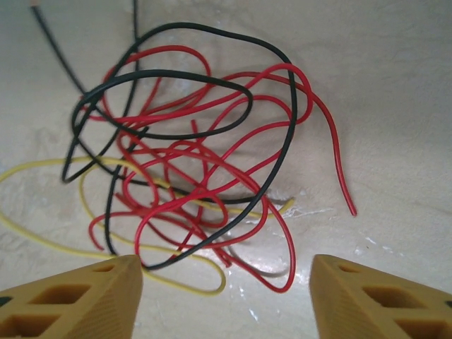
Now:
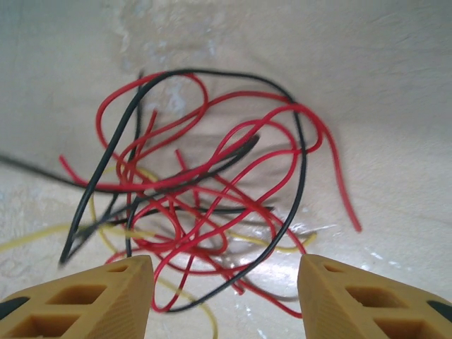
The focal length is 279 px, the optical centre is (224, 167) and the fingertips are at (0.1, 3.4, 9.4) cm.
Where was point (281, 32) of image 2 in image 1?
[289, 16]
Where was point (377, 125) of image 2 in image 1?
[378, 111]
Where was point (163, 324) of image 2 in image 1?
[156, 302]
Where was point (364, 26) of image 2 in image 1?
[371, 13]
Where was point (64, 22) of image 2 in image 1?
out of view
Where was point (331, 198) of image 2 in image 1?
[329, 181]
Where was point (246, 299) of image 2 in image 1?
[241, 279]
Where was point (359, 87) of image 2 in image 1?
[364, 73]
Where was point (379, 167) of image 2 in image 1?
[378, 153]
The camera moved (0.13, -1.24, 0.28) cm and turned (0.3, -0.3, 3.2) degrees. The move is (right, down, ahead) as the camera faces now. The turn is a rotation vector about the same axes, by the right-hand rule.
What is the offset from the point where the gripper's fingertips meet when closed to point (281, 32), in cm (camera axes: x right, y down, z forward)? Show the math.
Same point in image 1: (289, 16)
Lens distortion: small
With the camera's turn undone = (289, 16) rotated by (-0.3, 0.3, -3.2) degrees = (282, 14)
Disparity in y = 14 - 32 = -18 px
Pixels from centre = 14 - 167 = -153 px
Depth = (focal length × move down - pixels from centre × move ahead) / disparity = (279 × (-1.24) - (-153) × 0.28) / (-18) = (-345.96 - (-42.84)) / (-18) = -303.12 / (-18) = 16.8 cm
Right of the camera = (x - centre x) × depth / focal length = (281 - 224) × 16.8 / 279 = 3.4 cm
Down from the camera = (y - centre y) × depth / focal length = (32 - 167) × 16.8 / 279 = -8.1 cm
From the fingertips = (right, down, depth) - fingertips = (3.4, -8.1, 16.8) - (0.1, 3.4, 9.4) = (3.3, -11.5, 7.4) cm
Would closing now pinch that exact spot? no
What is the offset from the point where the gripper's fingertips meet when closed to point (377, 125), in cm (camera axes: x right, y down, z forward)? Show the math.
Same point in image 1: (378, 111)
Lens distortion: small
With the camera's turn undone = (378, 111) rotated by (-0.3, 0.3, -3.2) degrees = (376, 104)
Disparity in y = 104 - 125 = -21 px
Pixels from centre = 104 - 167 = -63 px
Depth = (focal length × move down - pixels from centre × move ahead) / disparity = (279 × (-1.24) - (-63) × 0.28) / (-21) = (-345.96 - (-17.64)) / (-21) = -328.32 / (-21) = 15.6 cm
Right of the camera = (x - centre x) × depth / focal length = (377 - 224) × 15.6 / 279 = 8.6 cm
Down from the camera = (y - centre y) × depth / focal length = (125 - 167) × 15.6 / 279 = -2.3 cm
From the fingertips = (right, down, depth) - fingertips = (8.6, -2.3, 15.6) - (0.1, 3.4, 9.4) = (8.5, -5.7, 6.2) cm
Would closing now pinch that exact spot? no
